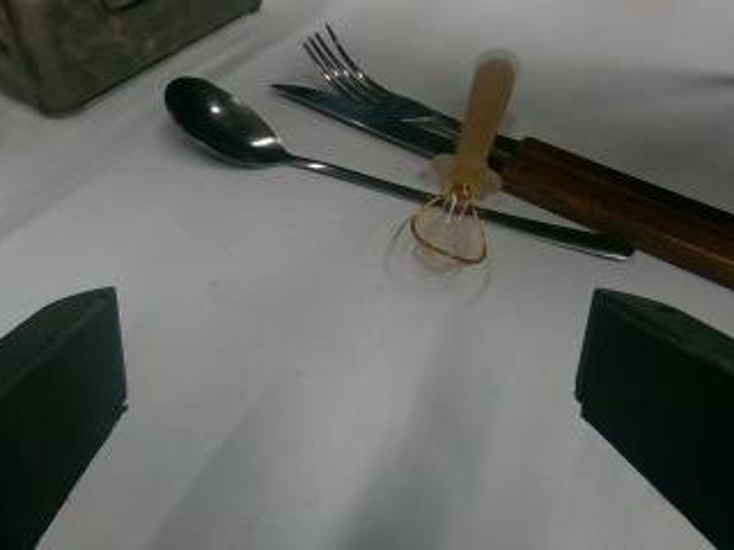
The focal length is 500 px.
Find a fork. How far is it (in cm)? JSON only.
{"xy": [340, 72], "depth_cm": 23.6}
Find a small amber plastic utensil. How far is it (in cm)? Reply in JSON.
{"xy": [446, 223], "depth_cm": 18.5}
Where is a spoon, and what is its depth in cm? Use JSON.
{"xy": [212, 115], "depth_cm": 18.9}
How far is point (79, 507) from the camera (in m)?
0.116
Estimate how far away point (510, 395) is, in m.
0.144
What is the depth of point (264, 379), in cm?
14.1
